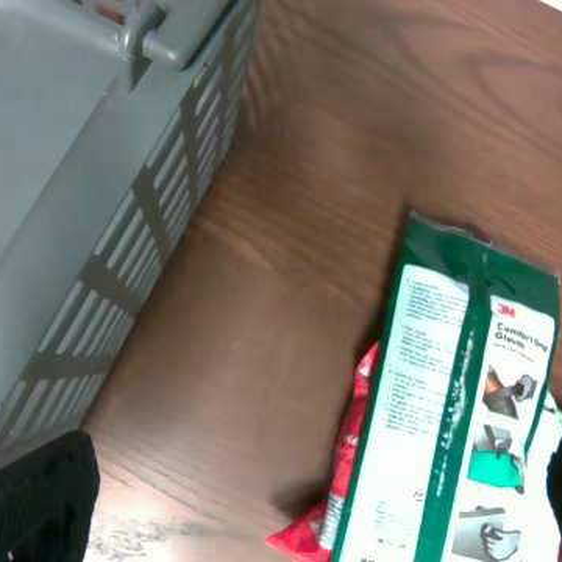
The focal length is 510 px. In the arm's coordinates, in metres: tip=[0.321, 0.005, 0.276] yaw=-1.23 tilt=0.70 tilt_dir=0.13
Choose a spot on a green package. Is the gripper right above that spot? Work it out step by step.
Green package: pixel (434, 508)
Where the gripper would land: (247, 413)
Error right in the picture: about 0.122 m
Error up in the picture: about -0.058 m
Picture right, in the arm's axes = (cos(yaw), sin(yaw)) = (cos(-1.23), sin(-1.23)) = (0.334, -0.942)
Picture up, in the arm's axes = (-sin(yaw), cos(yaw)) = (0.942, 0.334)
Move = error right * picture right + error up * picture up = 0.122 * (0.334, -0.942) + (-0.058) * (0.942, 0.334) = (-0.014, -0.134) m
Target = tip + move = (0.321, 0.005) + (-0.014, -0.134) = (0.307, -0.129) m
Length of the move = sqrt((-0.014)^2 + (-0.134)^2) = 0.135 m
Lined up (within 0.02 m)? 0.135 >= 0.02, so no
